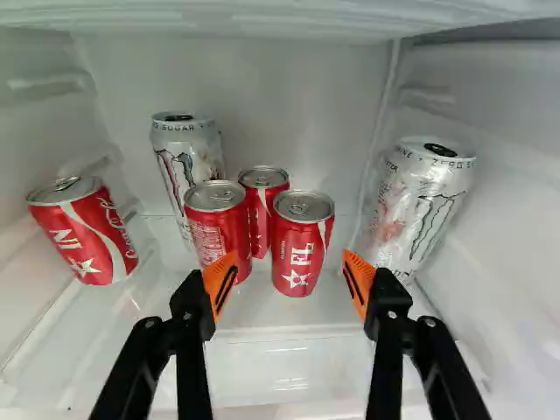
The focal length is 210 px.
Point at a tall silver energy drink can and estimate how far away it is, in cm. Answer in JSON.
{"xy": [185, 139], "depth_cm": 18.5}
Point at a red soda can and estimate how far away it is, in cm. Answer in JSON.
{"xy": [216, 212], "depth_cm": 17.4}
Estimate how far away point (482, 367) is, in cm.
16.8
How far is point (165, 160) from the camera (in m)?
0.192
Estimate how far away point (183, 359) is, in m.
0.096
